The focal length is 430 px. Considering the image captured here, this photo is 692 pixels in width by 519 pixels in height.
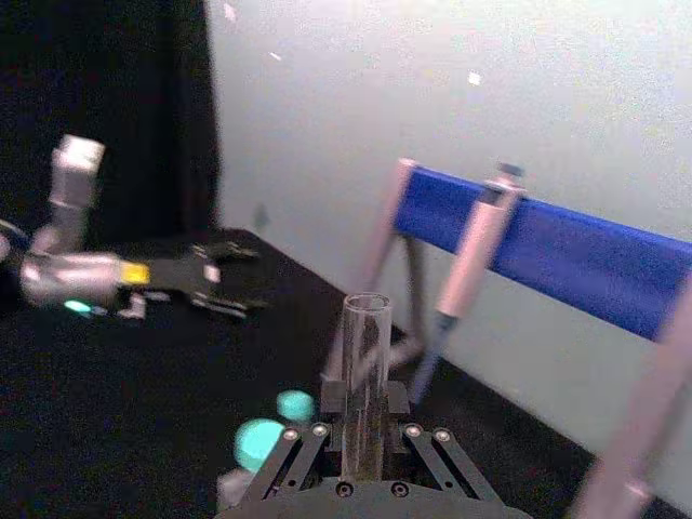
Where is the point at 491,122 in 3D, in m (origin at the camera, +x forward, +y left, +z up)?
(0.487, -0.170, 0.158)

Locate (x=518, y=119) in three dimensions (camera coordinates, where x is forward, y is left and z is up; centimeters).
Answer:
(46.2, -19.1, 15.3)

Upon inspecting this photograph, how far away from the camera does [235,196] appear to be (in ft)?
3.368

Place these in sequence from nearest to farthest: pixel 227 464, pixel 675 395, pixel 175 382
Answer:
pixel 675 395 < pixel 227 464 < pixel 175 382

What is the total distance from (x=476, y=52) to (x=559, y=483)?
470 millimetres

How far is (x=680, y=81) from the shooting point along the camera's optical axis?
0.350 metres

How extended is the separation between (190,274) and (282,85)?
1.546 feet

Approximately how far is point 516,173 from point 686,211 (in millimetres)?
157

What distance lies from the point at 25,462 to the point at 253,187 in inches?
26.16

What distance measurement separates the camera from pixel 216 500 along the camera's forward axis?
370 mm

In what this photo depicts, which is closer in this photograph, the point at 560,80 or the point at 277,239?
the point at 560,80

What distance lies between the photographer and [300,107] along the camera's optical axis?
759 millimetres

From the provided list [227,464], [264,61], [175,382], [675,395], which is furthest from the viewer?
[264,61]

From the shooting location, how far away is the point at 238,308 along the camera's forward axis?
445mm

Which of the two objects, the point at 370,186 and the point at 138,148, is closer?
the point at 370,186

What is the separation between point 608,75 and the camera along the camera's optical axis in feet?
1.275

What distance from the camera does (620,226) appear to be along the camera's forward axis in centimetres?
30.9

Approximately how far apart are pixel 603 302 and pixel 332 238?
0.502m

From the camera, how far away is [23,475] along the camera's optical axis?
1.227 ft

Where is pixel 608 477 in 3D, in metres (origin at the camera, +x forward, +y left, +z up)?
(0.299, -0.188, -0.155)

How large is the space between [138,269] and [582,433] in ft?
1.692

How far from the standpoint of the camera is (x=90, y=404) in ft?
1.514

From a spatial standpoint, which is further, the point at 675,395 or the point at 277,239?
the point at 277,239
